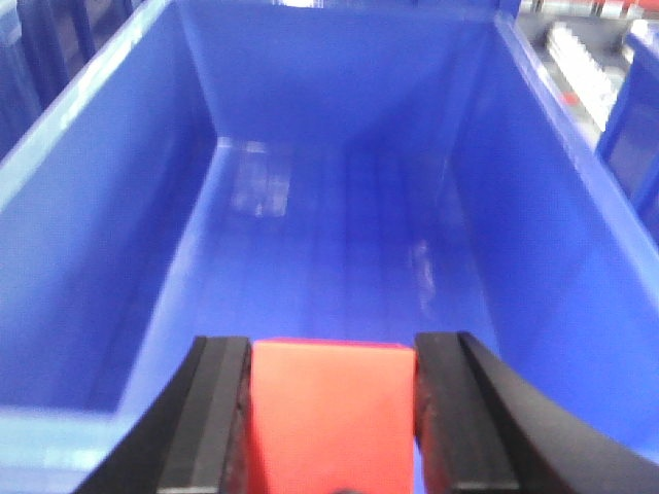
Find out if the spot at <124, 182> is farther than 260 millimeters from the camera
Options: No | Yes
Yes
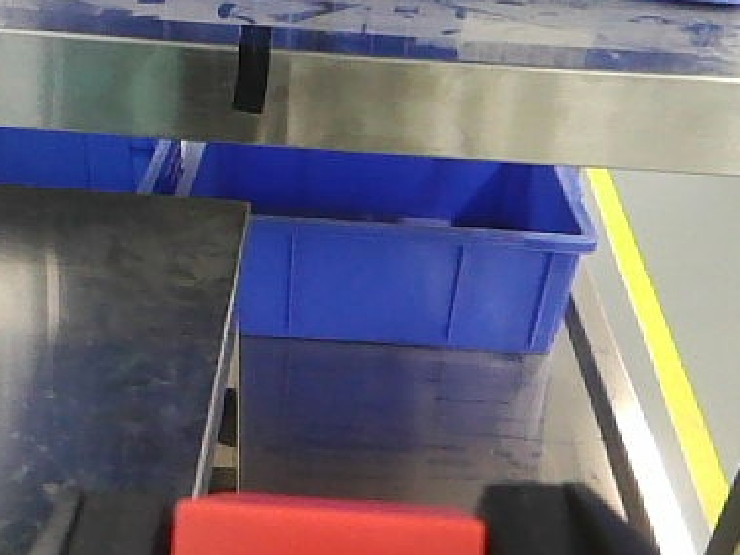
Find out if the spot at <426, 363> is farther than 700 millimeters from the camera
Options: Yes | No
Yes
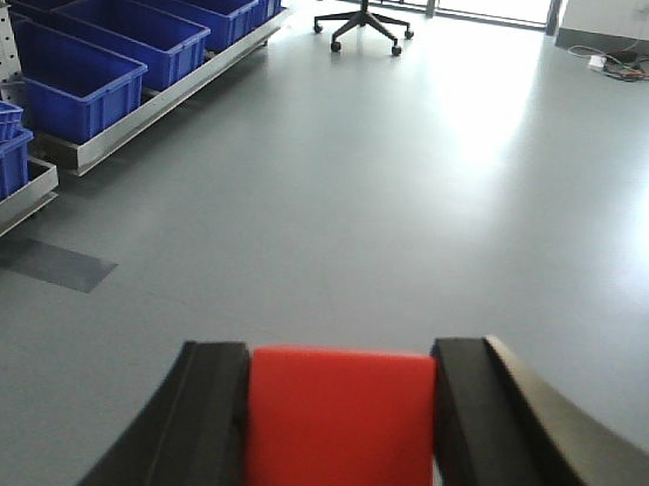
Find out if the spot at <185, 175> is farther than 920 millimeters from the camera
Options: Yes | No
Yes
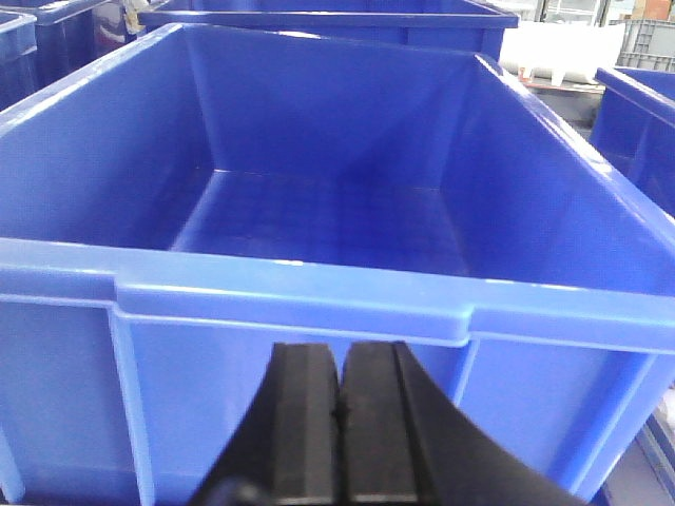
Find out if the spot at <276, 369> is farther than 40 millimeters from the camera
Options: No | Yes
Yes
